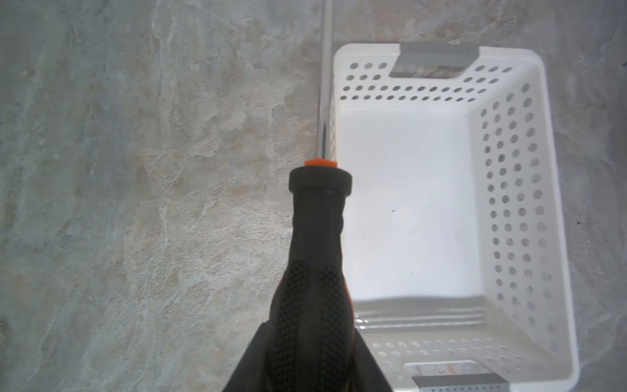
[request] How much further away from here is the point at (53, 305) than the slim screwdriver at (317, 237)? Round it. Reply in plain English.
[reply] Subtracting the depth of the slim screwdriver at (317, 237) from that of the point at (53, 305) gives 16 centimeters.
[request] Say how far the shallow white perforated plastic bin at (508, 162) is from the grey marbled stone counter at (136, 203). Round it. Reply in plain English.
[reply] Measured in 3D, the distance from the shallow white perforated plastic bin at (508, 162) to the grey marbled stone counter at (136, 203) is 43 centimeters.
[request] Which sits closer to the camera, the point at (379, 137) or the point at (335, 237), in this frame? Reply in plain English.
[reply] Looking at the point at (379, 137) and the point at (335, 237), the camera sits closer to the point at (335, 237).
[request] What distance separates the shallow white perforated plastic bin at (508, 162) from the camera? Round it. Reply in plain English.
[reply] Along the camera's viewing axis, the shallow white perforated plastic bin at (508, 162) is 25 centimeters out.
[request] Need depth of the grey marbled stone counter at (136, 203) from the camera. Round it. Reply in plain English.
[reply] The z-distance from the camera to the grey marbled stone counter at (136, 203) is 26 centimeters.
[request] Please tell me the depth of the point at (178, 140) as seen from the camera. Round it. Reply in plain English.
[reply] Measured from the camera, the point at (178, 140) is 27 centimeters away.
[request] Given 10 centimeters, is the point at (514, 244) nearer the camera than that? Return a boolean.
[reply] False
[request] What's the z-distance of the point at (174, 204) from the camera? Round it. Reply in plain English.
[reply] The range from the camera to the point at (174, 204) is 26 centimeters.
